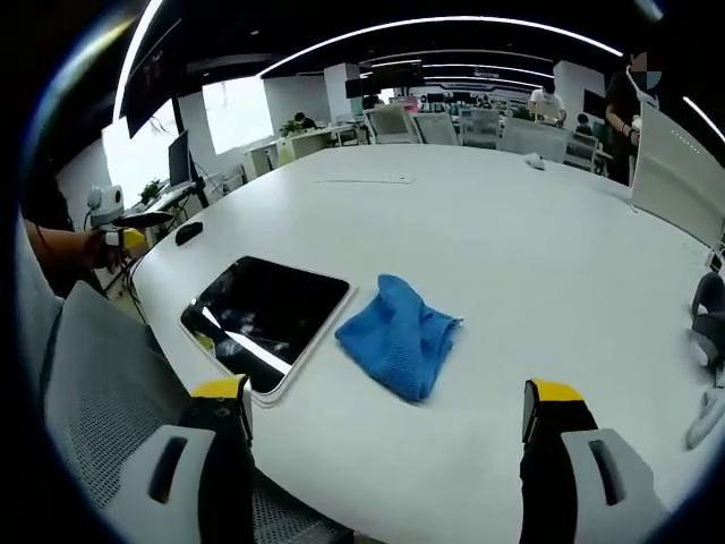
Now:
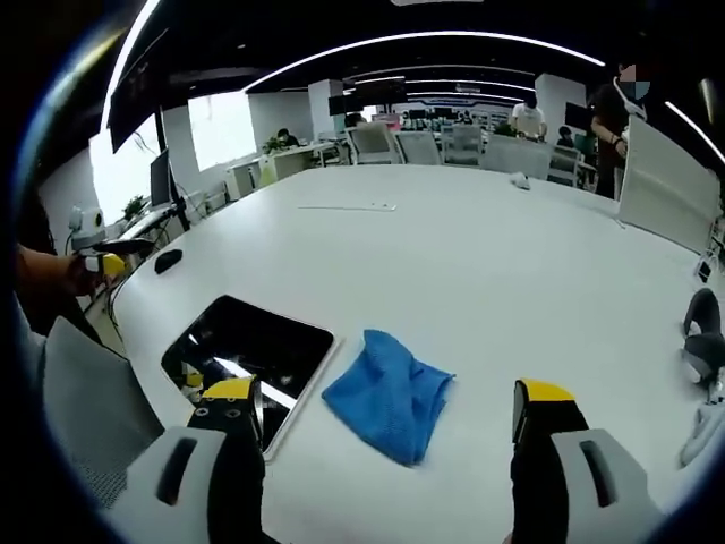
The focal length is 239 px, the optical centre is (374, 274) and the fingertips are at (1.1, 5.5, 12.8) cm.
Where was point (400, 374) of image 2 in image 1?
[410, 316]
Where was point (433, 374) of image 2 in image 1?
[441, 318]
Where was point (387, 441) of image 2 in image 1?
[395, 378]
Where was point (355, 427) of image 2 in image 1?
[364, 365]
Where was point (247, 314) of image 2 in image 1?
[266, 271]
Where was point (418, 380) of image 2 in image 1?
[427, 323]
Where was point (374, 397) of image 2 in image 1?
[384, 336]
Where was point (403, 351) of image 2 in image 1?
[414, 296]
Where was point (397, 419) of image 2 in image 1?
[405, 358]
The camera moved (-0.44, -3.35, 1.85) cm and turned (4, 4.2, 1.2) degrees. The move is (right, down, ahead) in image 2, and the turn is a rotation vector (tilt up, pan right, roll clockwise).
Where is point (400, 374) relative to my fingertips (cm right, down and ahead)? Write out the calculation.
Match in image 1: (410, 316)
Lens distortion: too large to triangulate
Depth by eye ≈ 18.3 cm
Right of the camera ≈ 2.1 cm
Down from the camera ≈ 8.1 cm
From the fingertips = (right, down, depth) − fingertips = (2.1, 8.1, 18.3) − (1.1, 5.5, 12.8) = (1.0, 2.6, 5.5) cm
Is that point where the fingertips would close? no
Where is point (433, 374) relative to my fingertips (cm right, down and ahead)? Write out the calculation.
Match in image 1: (441, 318)
Lens distortion: too large to triangulate
Depth by eye ≈ 19.3 cm
Right of the camera ≈ 5.2 cm
Down from the camera ≈ 8.8 cm
From the fingertips = (right, down, depth) − fingertips = (5.2, 8.8, 19.3) − (1.1, 5.5, 12.8) = (4.1, 3.3, 6.5) cm
Is that point where the fingertips would close? no
